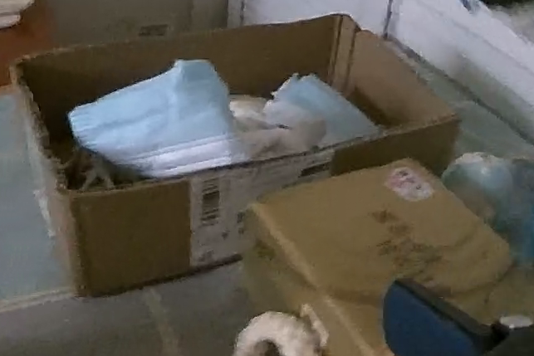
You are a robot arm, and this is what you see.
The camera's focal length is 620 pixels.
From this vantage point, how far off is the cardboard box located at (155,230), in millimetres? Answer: 280 mm, roughly.
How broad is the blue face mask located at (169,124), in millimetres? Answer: About 45 mm, judging by the image.
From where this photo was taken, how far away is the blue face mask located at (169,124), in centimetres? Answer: 27.7 cm, roughly.
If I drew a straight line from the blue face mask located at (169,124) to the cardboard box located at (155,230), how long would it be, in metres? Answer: Approximately 0.049 m.
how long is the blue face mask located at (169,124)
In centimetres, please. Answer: I'd say 7.1 cm.
